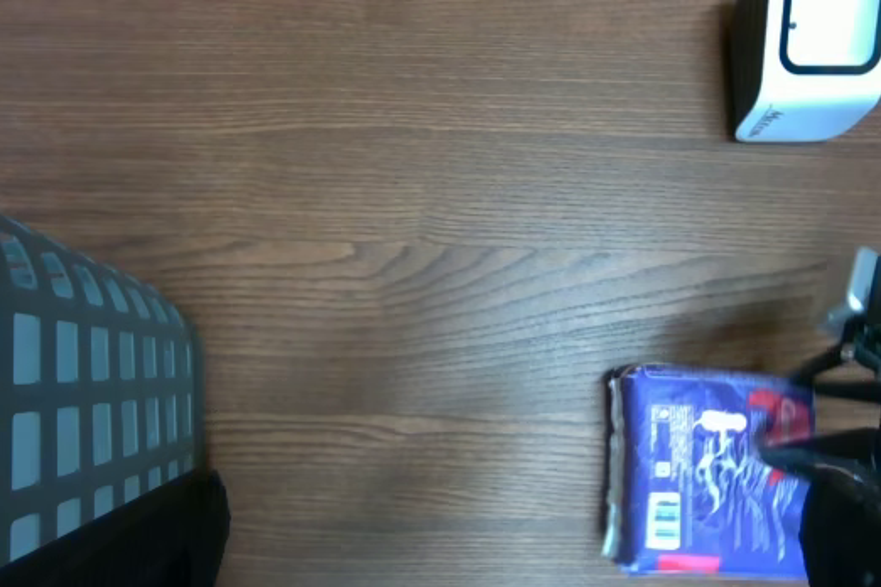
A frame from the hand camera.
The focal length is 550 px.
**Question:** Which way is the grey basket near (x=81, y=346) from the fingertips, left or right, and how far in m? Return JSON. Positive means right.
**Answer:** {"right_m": -0.180}

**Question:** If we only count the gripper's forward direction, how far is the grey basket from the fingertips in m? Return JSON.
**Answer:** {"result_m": 0.128}

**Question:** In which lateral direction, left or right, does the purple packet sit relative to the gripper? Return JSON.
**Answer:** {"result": "right"}

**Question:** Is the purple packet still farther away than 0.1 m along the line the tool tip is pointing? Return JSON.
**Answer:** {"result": true}

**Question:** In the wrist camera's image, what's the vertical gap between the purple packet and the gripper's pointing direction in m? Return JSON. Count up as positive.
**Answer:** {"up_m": -0.187}

